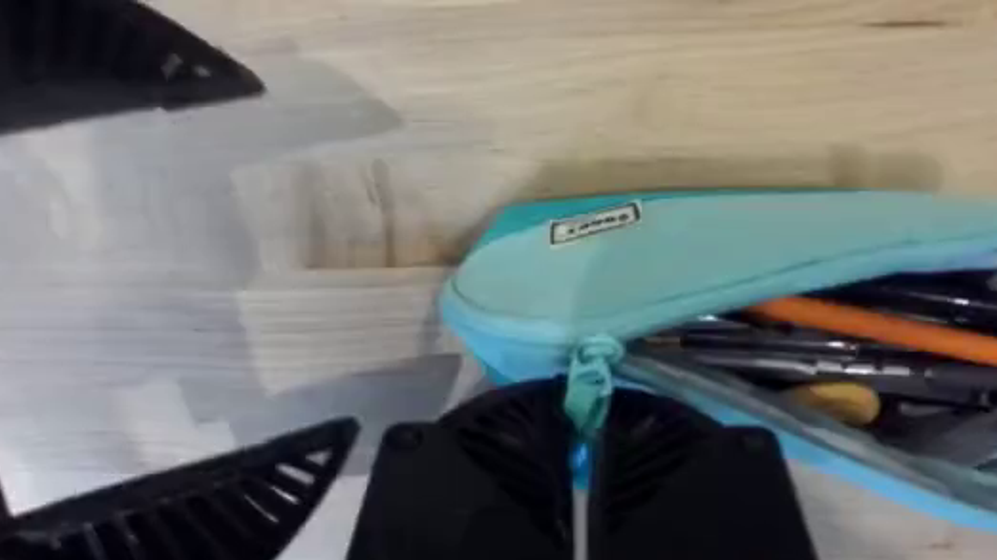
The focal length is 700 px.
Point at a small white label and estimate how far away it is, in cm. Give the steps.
Pixel: (575, 228)
Edge pixels: (551, 233), (640, 212)
Apparent size = √((640 - 551)² + (233 - 212)²) = 91 px
True size ≈ 2.9 cm
Depth = focal length × true size / apparent size = 700 × 2.9 / 91 = 22.3 cm
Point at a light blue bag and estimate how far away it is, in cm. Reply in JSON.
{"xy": [593, 270], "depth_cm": 21.0}
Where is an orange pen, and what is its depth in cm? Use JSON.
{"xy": [805, 312], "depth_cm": 23.9}
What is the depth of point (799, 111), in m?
0.28
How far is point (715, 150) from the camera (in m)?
0.28
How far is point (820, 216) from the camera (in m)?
0.20
